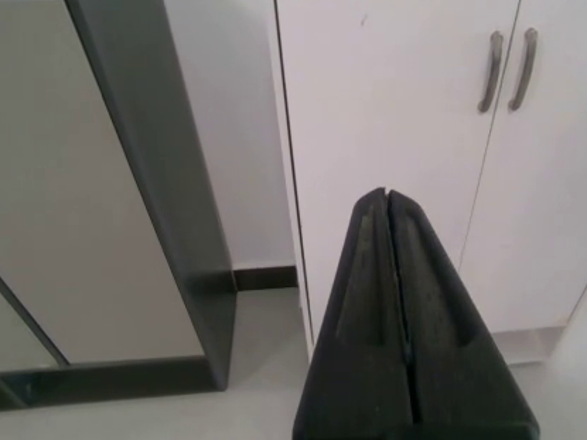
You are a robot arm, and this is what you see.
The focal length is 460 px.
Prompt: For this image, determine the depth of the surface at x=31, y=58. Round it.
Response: Maybe 0.51 m.

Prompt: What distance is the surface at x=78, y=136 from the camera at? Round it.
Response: 0.57 m, roughly.

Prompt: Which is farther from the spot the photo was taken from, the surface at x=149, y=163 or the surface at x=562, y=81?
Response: The surface at x=149, y=163.

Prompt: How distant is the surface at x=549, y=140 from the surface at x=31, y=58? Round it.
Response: The distance is about 0.61 m.

